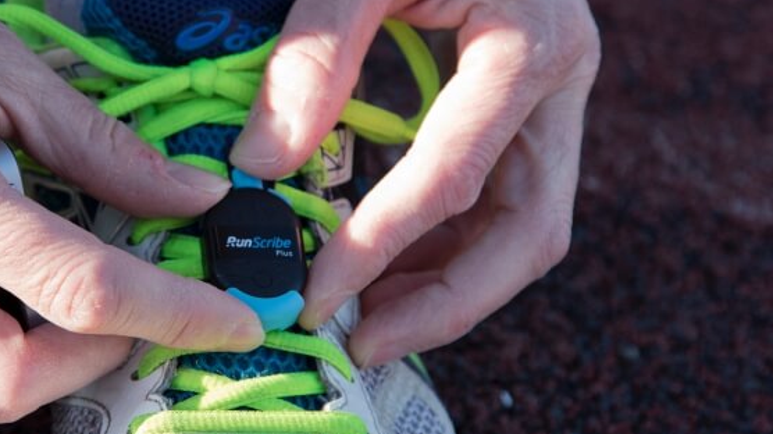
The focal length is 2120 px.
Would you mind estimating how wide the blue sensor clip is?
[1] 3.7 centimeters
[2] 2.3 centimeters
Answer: [2] 2.3 centimeters
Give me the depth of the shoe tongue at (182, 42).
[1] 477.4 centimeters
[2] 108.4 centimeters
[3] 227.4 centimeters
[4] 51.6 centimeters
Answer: [4] 51.6 centimeters
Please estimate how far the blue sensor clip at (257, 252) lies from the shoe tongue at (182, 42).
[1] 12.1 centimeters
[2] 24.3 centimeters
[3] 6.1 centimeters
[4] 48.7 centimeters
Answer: [3] 6.1 centimeters
